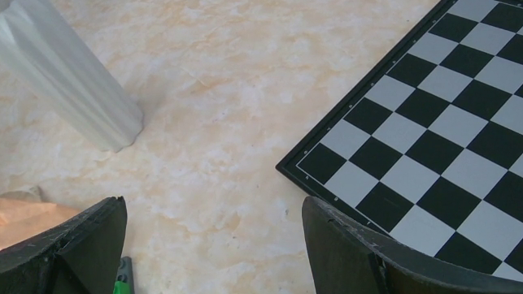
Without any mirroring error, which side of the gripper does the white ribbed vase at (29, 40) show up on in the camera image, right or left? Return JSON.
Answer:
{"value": "left"}
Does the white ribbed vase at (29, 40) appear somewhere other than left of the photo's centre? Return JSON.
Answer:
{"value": "no"}
